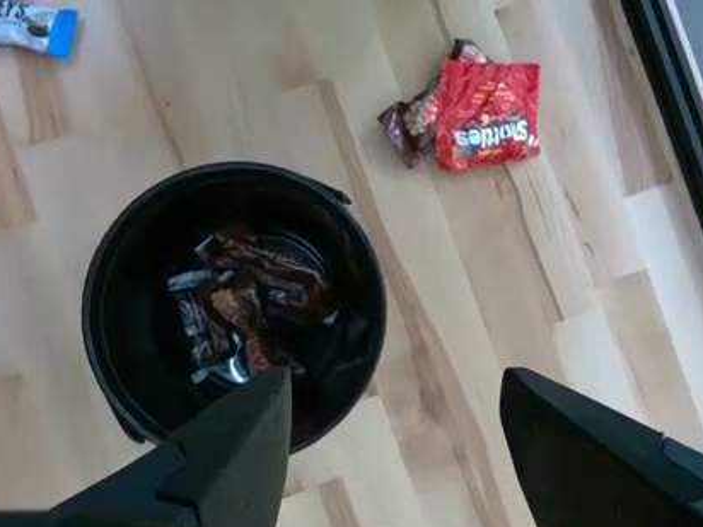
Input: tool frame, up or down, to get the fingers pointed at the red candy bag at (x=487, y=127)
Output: Up
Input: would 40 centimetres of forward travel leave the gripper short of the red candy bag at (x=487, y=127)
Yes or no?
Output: No
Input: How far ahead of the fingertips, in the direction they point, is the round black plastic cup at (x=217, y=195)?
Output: Approximately 20.9 centimetres
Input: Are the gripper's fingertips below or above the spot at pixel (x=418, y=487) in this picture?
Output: Above
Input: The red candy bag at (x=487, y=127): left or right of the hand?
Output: Right
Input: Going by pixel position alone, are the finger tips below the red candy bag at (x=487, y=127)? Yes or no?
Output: Yes
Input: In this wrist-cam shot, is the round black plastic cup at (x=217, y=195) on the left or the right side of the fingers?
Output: Left
